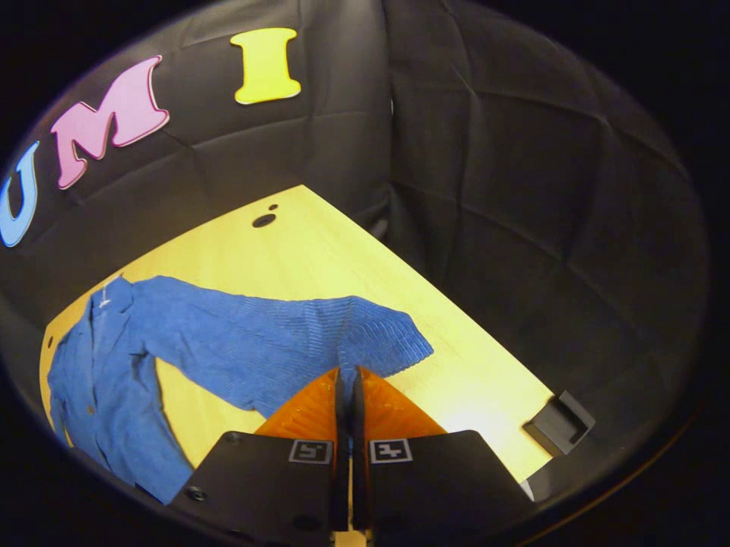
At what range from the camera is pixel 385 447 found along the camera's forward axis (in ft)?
0.201

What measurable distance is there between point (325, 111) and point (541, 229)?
0.603 meters

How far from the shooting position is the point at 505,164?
1.360 ft

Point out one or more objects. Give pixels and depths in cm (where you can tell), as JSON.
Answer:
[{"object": "garment", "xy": [249, 342], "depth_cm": 23.0}, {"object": "sleeve", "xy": [378, 335]}, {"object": "table", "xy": [325, 258], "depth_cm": 33.8}, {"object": "booth wall", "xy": [522, 228], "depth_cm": 45.8}]

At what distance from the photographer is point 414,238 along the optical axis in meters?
0.780

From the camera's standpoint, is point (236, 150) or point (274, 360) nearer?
point (274, 360)

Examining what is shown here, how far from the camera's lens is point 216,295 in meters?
0.286

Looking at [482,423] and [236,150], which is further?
[236,150]

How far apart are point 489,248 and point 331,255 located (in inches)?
16.87

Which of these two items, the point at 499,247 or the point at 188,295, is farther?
the point at 499,247

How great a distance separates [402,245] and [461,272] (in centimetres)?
25.4

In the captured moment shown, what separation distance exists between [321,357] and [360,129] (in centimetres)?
65.9

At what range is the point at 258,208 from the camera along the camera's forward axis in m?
0.533

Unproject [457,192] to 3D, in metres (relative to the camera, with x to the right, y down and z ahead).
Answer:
(0.239, -0.233, 0.561)

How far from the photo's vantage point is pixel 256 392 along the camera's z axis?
0.602 feet

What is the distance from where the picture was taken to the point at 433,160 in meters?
0.565

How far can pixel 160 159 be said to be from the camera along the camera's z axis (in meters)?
0.340

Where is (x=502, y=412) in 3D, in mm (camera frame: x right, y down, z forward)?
(122, 132, 152)
